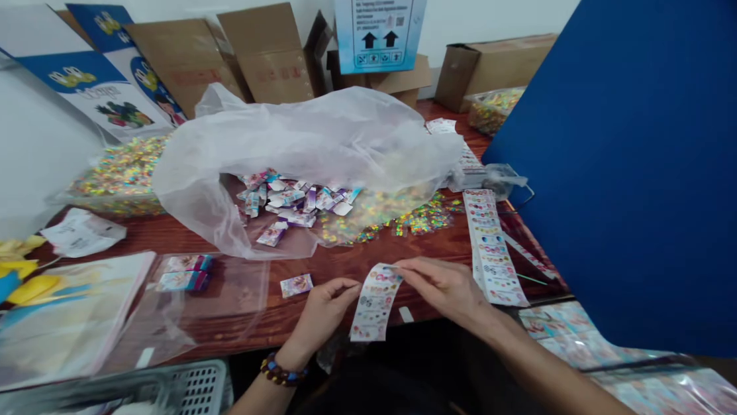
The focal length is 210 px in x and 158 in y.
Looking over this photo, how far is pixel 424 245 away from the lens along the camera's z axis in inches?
18.45

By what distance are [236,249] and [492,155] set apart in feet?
2.366

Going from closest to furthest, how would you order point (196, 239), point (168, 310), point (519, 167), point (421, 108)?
point (168, 310) → point (196, 239) → point (519, 167) → point (421, 108)

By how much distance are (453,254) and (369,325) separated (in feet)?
0.829

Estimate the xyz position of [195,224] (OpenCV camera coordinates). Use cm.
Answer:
(-29.9, 3.9, 33.2)

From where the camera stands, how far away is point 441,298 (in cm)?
23.4

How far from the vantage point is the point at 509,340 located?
0.716ft

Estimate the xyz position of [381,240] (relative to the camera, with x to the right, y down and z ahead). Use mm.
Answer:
(29, 102, 475)

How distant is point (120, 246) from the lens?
0.478 metres

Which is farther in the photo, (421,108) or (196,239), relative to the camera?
(421,108)

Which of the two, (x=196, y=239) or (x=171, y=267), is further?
(x=196, y=239)

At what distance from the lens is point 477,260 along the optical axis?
1.436 feet

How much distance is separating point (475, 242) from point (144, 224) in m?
0.841

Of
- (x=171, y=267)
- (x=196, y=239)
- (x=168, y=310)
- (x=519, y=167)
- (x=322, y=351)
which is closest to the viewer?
(x=168, y=310)

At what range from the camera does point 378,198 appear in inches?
19.34

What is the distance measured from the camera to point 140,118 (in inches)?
26.36

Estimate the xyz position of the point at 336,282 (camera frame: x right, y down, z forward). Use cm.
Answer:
(-4.8, 15.0, 30.1)

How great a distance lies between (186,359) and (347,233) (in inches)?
15.38

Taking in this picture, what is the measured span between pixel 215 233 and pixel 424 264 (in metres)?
0.374

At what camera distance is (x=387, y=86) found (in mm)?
728

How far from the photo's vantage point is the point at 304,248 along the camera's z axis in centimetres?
44.0

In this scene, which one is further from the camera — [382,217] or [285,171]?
[382,217]

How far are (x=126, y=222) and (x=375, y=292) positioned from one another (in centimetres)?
74.1
